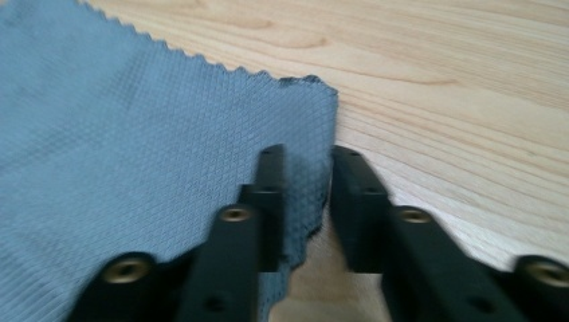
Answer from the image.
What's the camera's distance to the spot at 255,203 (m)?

0.074 m

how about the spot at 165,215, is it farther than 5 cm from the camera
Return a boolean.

true

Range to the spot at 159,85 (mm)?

139 mm

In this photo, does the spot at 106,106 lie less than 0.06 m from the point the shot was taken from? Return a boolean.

false

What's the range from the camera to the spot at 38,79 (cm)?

15.5 cm

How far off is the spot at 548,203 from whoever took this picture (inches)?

4.2 in

